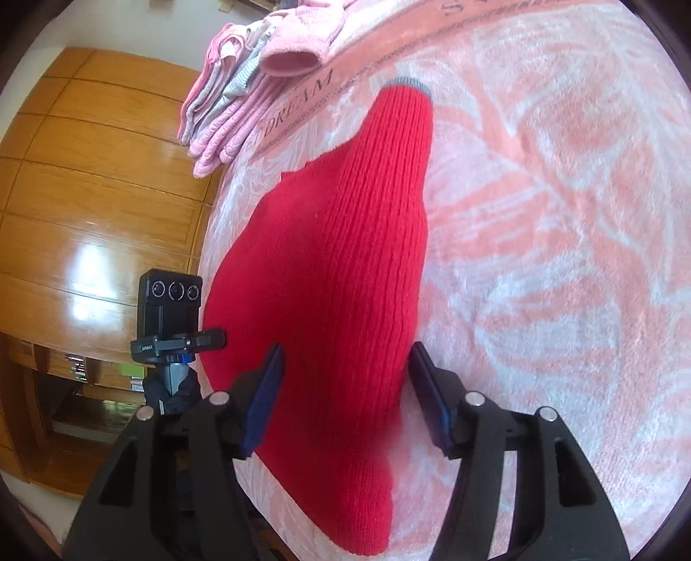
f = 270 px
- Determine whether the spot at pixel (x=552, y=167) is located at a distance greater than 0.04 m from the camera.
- yes
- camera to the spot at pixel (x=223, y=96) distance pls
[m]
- about 0.412 m
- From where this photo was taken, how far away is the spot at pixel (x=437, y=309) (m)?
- about 0.106 m
